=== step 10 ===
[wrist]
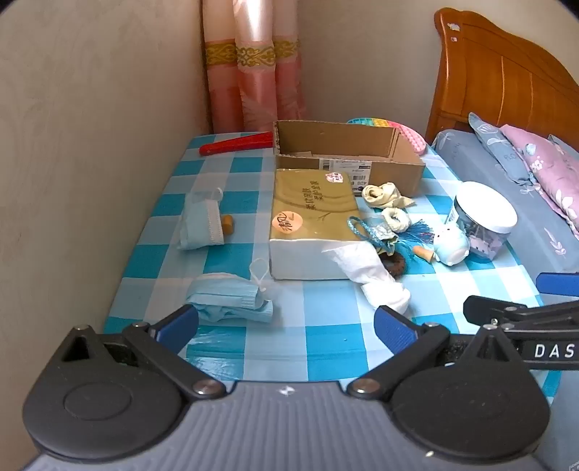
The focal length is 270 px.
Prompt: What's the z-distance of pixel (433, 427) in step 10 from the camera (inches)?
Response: 1.6

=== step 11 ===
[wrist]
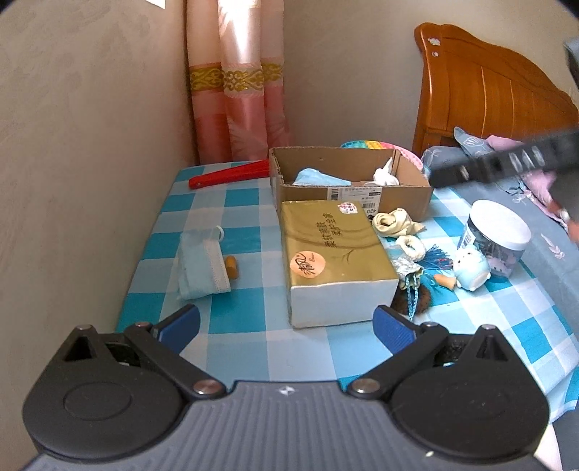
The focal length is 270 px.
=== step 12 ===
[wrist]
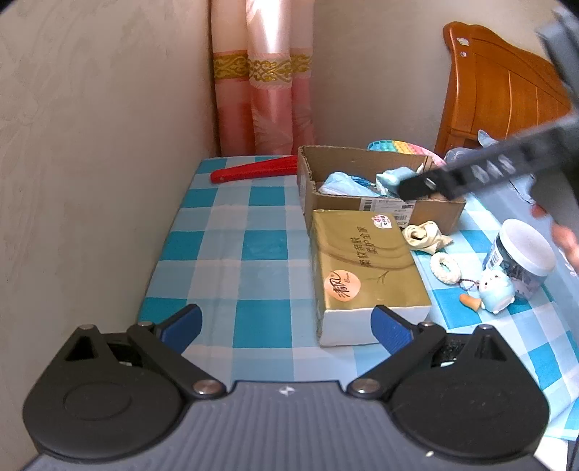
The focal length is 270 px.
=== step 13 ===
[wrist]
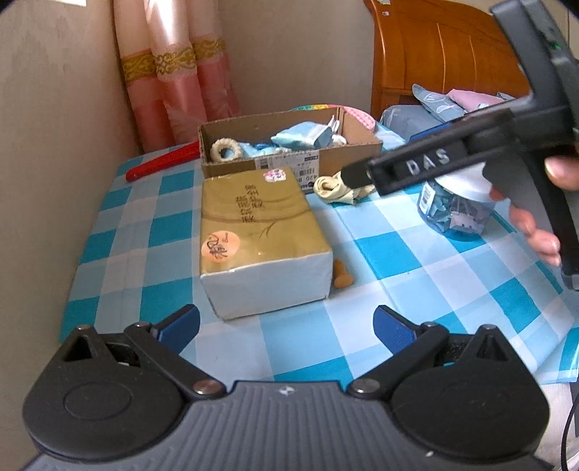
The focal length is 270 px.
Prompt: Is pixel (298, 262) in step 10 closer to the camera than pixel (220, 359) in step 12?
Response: no

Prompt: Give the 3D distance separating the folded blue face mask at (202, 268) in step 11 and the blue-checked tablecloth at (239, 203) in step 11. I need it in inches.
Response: 7.0

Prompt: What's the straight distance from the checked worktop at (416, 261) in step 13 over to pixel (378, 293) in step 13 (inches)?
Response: 2.4

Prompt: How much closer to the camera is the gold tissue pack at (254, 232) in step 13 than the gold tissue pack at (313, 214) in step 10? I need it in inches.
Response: 2.7

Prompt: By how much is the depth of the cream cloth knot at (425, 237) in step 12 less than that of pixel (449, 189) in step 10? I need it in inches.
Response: 4.7

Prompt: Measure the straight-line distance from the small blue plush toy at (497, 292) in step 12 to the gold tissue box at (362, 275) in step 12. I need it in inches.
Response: 6.9

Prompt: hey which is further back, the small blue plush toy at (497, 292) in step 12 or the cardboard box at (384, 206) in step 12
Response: cardboard box

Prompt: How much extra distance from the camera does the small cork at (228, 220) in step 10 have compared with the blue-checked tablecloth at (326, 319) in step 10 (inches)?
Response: 3.3

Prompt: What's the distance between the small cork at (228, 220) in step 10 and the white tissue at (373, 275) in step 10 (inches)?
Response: 7.5

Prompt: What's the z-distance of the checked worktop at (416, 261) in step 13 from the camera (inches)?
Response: 9.8

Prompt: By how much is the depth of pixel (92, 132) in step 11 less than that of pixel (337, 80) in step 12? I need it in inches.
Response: 30.7

